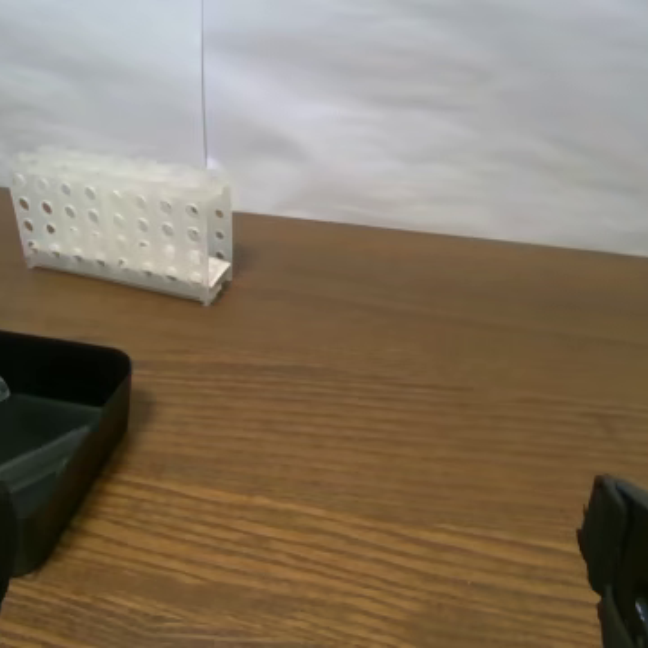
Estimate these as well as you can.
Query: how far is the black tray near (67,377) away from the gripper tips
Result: 296 mm away.
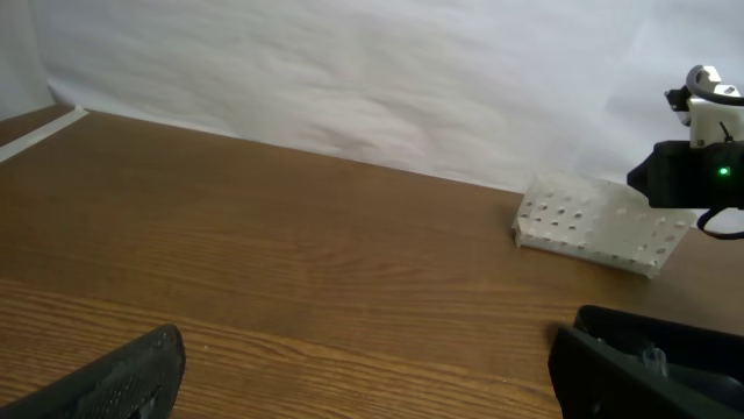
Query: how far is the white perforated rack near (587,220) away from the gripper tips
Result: 450 mm away.
